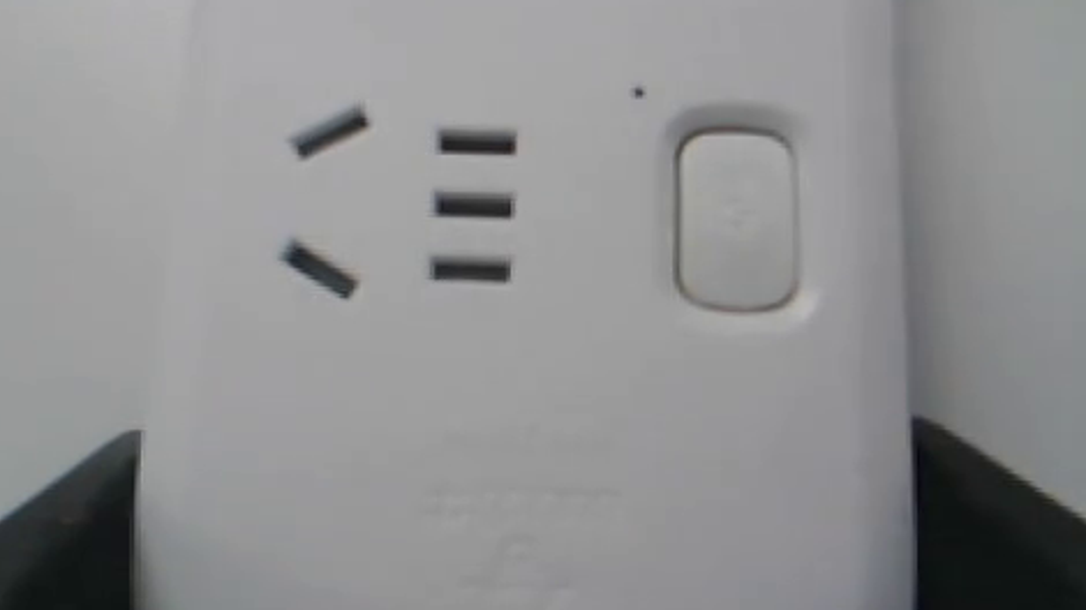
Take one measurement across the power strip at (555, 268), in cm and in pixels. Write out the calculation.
Physical size ≈ 6.5 cm
Opposite edges: (179, 268), (902, 268)
Apparent size = 902 - 179 = 723 px
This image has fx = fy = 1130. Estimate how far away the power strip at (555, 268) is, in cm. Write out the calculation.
Distance from the camera = focal length · physical size / apparent size = 1130 · 6.5 / 723 = 10.2 cm
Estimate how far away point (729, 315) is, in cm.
10.0
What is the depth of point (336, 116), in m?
0.105
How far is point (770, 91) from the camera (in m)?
0.107
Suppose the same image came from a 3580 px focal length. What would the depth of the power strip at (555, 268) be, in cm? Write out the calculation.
Distance from the camera = focal length · physical size / apparent size = 3580 · 6.5 / 723 = 32.2 cm
